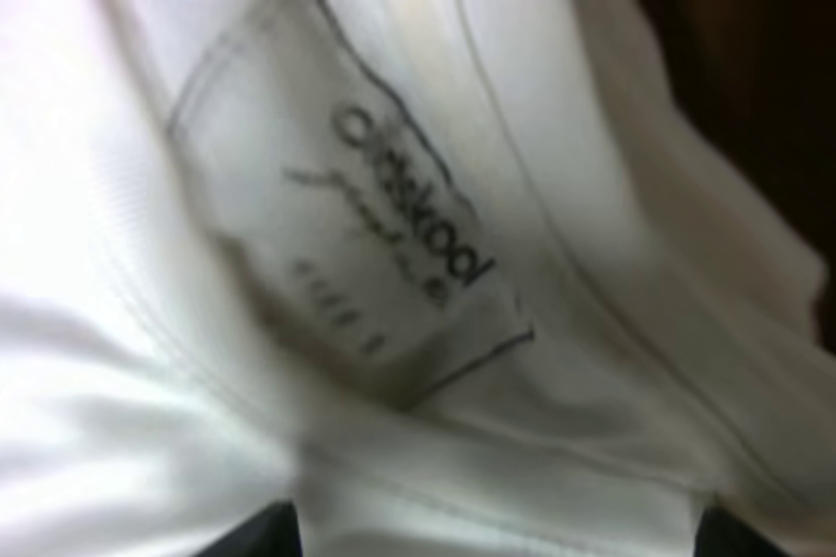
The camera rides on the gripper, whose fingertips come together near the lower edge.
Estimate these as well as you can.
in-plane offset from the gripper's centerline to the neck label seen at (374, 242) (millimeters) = left 21, up 42
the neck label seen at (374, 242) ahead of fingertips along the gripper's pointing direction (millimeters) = 29
